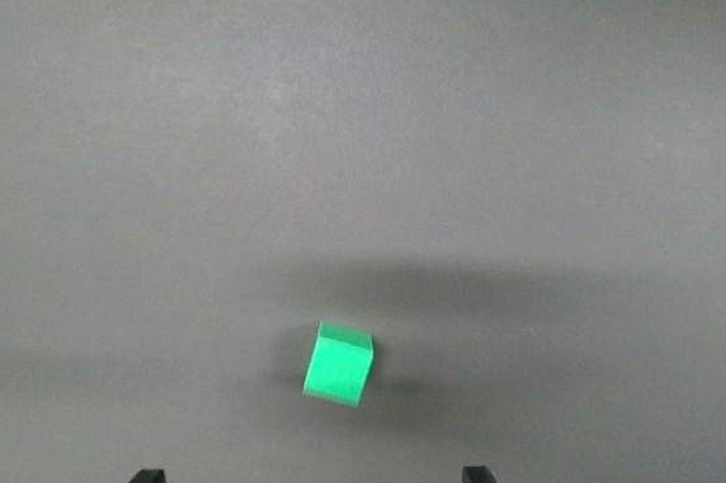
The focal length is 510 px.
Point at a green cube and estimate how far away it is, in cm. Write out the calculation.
Location: (340, 363)
Endpoints: (330, 400), (351, 328)
Size in pixels = √((351 − 330)² + (400 − 328)²) = 75 px
Real size ≈ 4.7 cm
Distance = focal length × real size / size in pixels = 510 × 4.7 / 75 = 32.0 cm
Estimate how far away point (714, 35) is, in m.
0.282
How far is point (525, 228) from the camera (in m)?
0.310
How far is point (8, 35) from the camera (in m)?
0.279
